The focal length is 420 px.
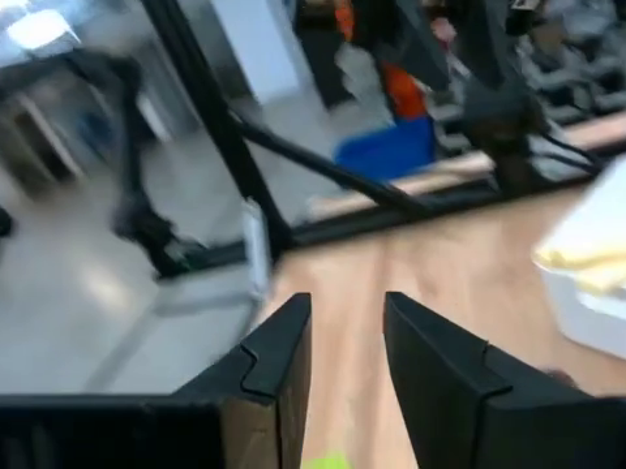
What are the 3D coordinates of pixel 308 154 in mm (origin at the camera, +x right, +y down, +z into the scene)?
(-7, -115, 610)

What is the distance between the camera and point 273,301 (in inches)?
24.10

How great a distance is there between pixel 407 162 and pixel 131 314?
6.512 ft

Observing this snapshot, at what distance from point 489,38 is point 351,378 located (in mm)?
325

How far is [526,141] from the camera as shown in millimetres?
546

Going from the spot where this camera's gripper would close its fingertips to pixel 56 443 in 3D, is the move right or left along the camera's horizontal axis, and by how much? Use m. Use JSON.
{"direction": "left", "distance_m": 0.030}

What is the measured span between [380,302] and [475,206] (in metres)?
0.21

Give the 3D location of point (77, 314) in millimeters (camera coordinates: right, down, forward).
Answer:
(-1715, 585, 3021)

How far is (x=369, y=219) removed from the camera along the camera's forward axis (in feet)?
2.17

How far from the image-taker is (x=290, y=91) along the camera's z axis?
5345mm

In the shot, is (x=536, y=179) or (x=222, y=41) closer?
(x=536, y=179)

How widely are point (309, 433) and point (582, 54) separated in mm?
2140

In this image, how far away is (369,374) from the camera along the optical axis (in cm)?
42.7

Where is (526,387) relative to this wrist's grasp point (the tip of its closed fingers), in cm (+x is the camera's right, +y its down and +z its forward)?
(2.2, 0.2, -4.9)

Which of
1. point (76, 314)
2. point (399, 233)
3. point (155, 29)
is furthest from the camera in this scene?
point (76, 314)

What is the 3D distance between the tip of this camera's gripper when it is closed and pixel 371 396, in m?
0.33

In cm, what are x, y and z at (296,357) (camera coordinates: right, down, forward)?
(-0.3, 2.1, 7.2)

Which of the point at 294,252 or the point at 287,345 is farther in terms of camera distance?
the point at 294,252

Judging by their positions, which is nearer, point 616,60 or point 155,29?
point 155,29

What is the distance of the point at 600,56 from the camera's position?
1.86 m

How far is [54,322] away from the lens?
305.2 cm

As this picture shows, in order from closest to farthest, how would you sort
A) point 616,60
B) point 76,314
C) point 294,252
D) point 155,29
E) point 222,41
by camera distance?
point 155,29, point 294,252, point 616,60, point 76,314, point 222,41

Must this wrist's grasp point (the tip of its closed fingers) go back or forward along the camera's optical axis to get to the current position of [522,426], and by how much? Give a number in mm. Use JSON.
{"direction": "back", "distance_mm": 60}

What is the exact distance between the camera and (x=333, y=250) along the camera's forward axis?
669 mm

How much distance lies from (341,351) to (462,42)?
1.068 feet

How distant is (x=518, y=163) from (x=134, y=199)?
60.8 centimetres

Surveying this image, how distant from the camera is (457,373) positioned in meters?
0.07
